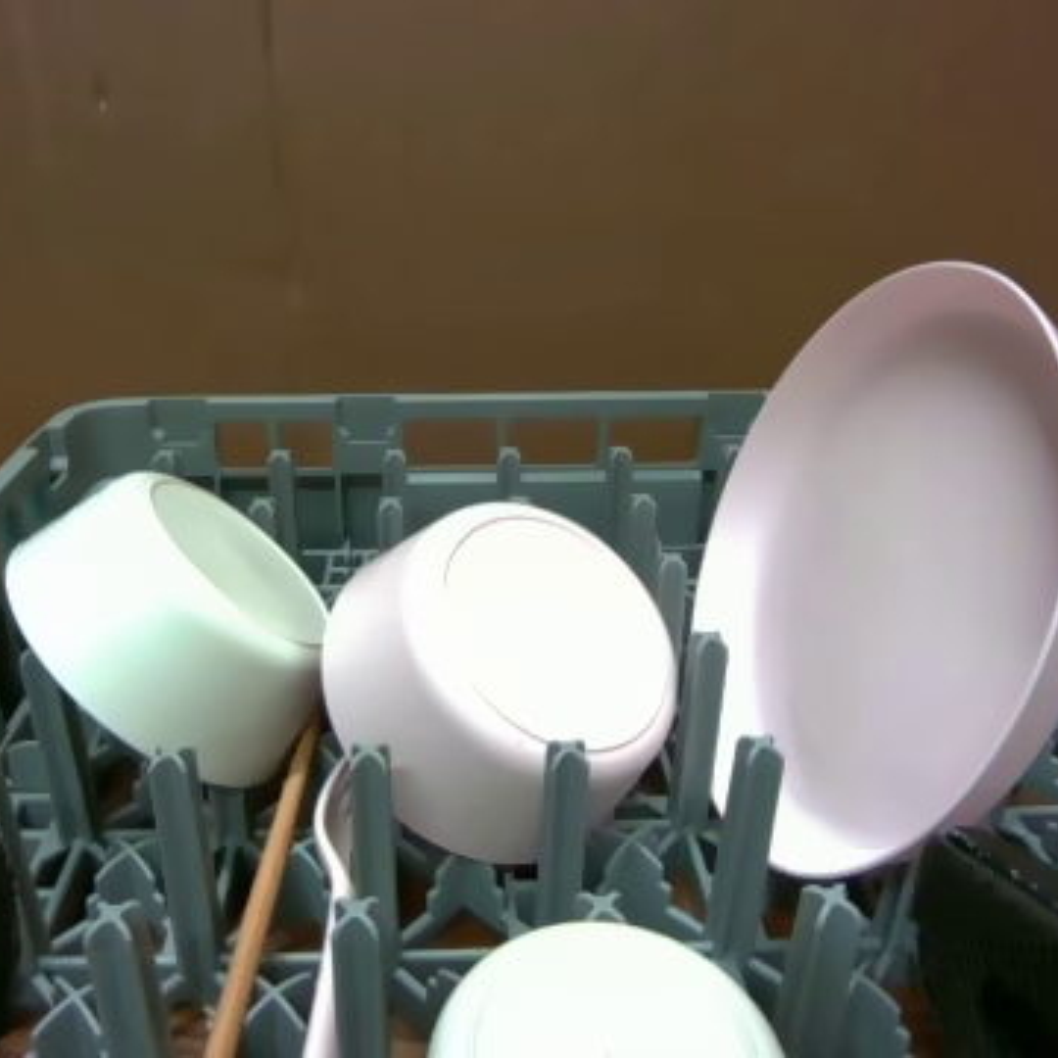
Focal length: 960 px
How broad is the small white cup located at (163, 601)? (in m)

It's about 0.104 m across.

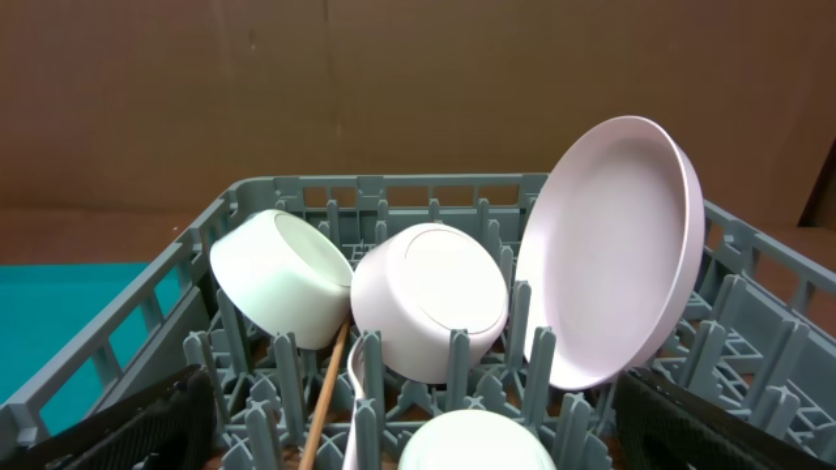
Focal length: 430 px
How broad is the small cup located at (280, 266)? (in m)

It's about 0.104 m across.

